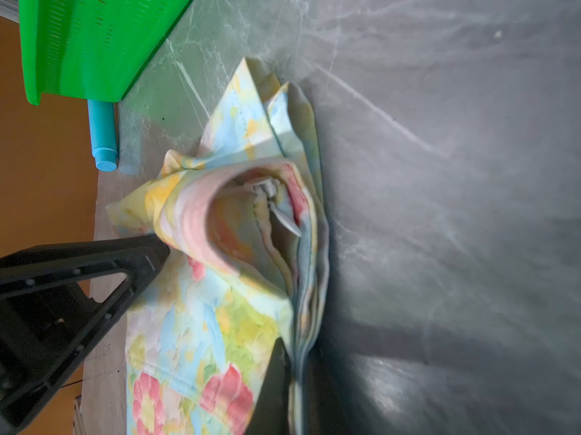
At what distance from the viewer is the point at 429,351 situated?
0.07 meters

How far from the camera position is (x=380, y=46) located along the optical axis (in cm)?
8.6

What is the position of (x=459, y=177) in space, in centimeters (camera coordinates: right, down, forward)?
(4.8, -1.1, 6.7)

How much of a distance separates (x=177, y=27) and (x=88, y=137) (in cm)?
45.3

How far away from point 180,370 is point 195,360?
1.8 cm

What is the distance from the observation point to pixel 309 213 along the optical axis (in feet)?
0.30

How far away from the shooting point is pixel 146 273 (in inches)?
5.63

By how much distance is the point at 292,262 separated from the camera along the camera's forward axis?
0.10m

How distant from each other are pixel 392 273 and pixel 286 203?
0.05 meters

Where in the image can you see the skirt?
[245, 211]

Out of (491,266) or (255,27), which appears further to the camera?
(255,27)

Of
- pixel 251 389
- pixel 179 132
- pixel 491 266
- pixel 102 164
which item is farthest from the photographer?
pixel 102 164

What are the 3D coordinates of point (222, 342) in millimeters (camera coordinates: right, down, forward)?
(-33, 58, 124)

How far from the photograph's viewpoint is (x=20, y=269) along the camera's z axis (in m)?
0.12

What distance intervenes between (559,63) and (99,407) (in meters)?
0.55

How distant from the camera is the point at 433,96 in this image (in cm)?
7.3

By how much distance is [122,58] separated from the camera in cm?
27.7

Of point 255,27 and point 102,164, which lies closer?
point 255,27
